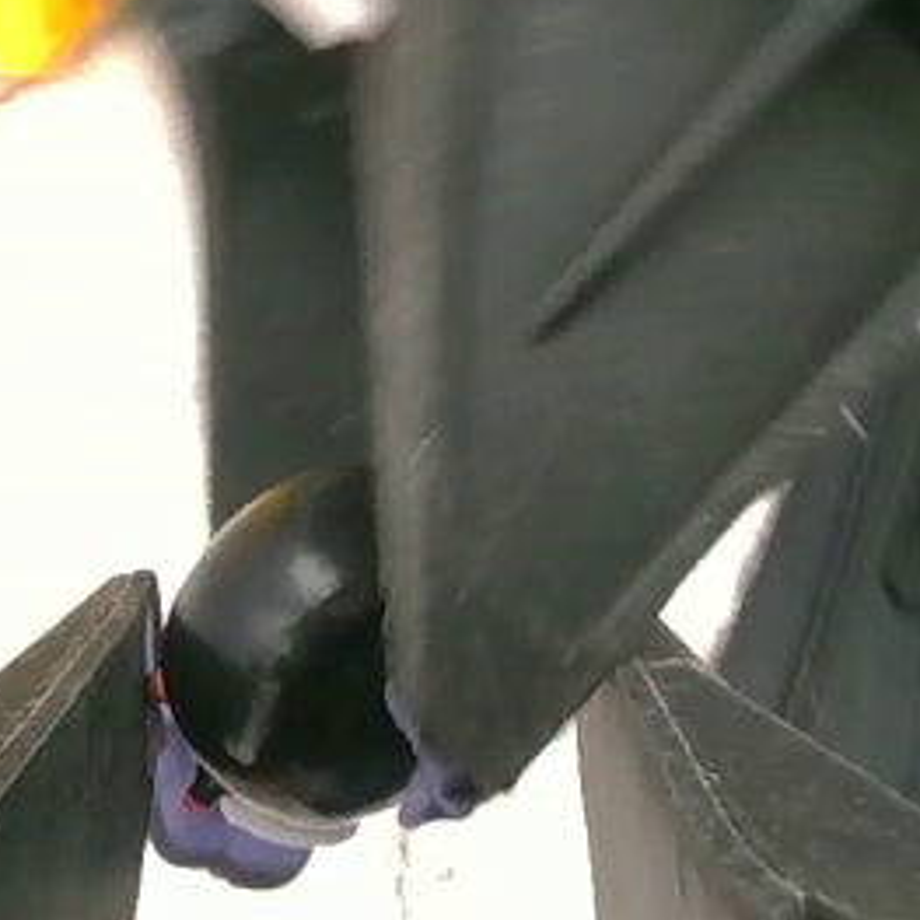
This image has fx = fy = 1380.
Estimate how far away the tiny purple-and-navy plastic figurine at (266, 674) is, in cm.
13.8
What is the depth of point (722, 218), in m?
0.12
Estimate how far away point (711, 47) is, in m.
0.12
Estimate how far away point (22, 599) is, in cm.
44.8
